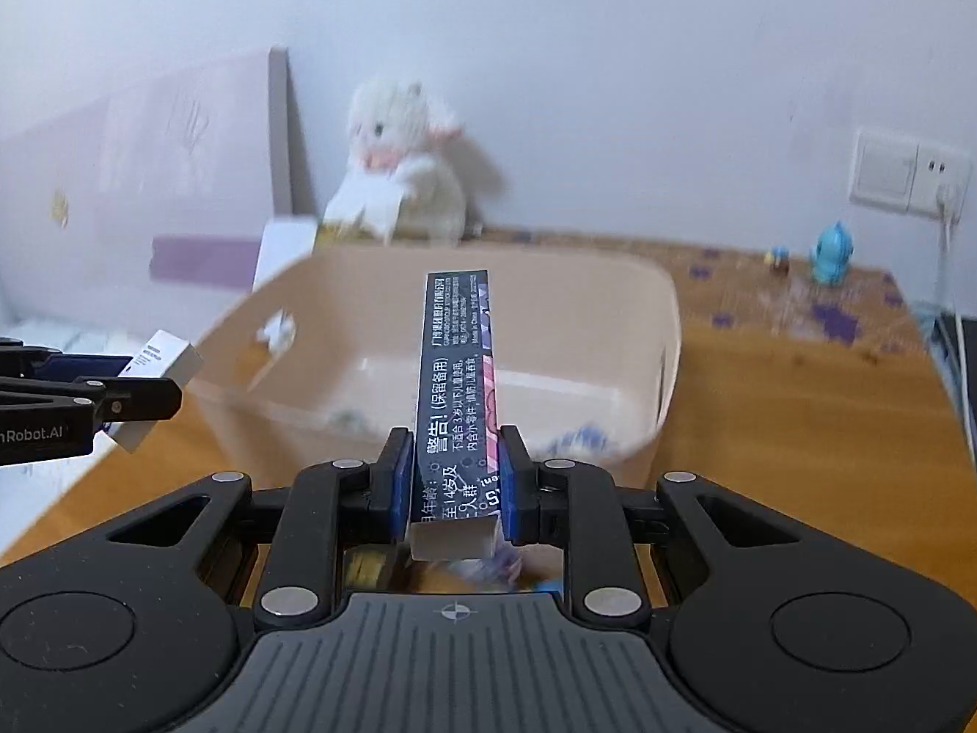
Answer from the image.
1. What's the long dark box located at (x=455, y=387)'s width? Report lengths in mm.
The long dark box located at (x=455, y=387): about 20 mm.
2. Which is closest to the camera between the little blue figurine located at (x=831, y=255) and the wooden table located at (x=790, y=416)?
It looks like the wooden table is nearer.
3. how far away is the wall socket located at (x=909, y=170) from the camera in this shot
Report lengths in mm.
I'd say 461 mm.
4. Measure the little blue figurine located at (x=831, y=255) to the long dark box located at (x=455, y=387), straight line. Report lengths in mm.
Looks like 562 mm.
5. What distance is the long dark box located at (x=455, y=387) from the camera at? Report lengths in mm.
Roughly 144 mm from the viewpoint.
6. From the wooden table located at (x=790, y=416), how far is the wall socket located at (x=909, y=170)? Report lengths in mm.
Around 378 mm.
